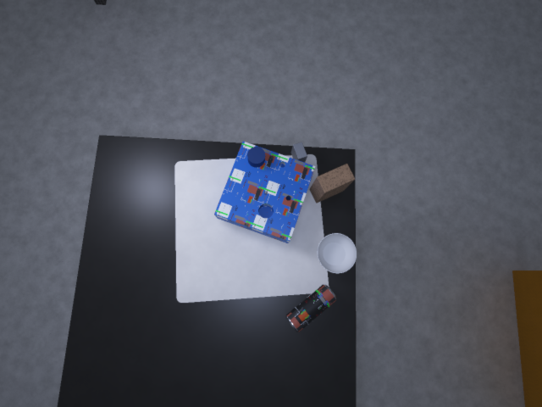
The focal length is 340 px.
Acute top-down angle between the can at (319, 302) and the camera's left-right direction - 38 deg
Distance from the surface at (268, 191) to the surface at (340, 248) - 0.255 meters
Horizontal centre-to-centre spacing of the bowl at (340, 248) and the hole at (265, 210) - 0.216 meters
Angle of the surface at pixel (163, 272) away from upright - 90 deg
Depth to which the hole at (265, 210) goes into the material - 0.033 meters
